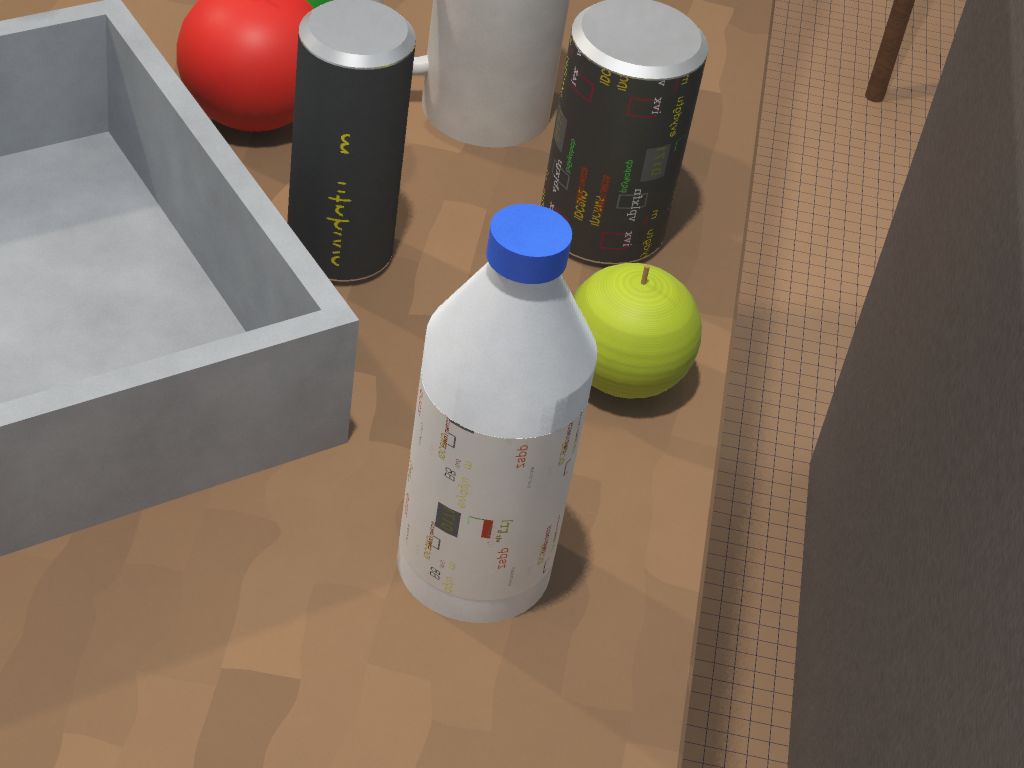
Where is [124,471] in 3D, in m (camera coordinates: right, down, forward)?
(-0.161, 0.036, 0.800)

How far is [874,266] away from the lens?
2.52 meters

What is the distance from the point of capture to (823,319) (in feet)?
7.97

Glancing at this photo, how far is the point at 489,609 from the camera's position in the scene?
79.6 centimetres

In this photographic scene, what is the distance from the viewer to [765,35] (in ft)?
3.78

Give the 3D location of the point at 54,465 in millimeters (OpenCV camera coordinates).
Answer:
(-185, 33, 775)

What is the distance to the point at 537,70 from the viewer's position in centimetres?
101.2

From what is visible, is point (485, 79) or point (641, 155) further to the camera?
point (485, 79)

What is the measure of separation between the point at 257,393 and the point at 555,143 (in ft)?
0.75

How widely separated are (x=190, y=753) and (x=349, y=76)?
1.005 ft

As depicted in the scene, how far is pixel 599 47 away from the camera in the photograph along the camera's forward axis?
90.1 cm

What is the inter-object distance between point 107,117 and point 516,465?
0.38m

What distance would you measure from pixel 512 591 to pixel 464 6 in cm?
33.9

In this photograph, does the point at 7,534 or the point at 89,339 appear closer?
the point at 7,534

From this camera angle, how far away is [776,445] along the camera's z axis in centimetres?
225.3

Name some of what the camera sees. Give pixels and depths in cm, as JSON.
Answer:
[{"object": "bottle", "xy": [497, 426], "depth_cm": 72.1}]

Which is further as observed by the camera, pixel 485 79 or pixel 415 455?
pixel 485 79

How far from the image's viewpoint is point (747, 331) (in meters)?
2.39
